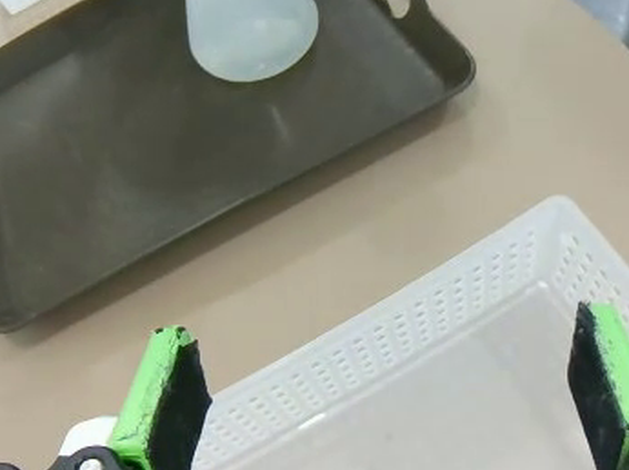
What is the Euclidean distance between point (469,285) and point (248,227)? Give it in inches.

Approximately 6.4 in.

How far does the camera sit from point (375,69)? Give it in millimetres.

Approximately 480 mm.

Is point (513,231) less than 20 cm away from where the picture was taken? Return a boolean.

False

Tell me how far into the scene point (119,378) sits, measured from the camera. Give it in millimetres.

Approximately 409 mm.

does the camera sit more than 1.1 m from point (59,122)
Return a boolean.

False

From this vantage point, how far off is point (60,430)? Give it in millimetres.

Approximately 399 mm.

